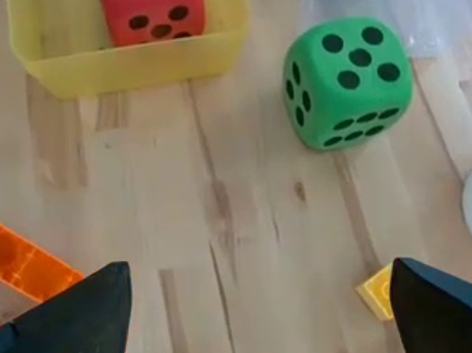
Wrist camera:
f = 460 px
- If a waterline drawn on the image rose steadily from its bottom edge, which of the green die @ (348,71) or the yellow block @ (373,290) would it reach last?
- the green die
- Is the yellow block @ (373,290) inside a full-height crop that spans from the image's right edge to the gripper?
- yes
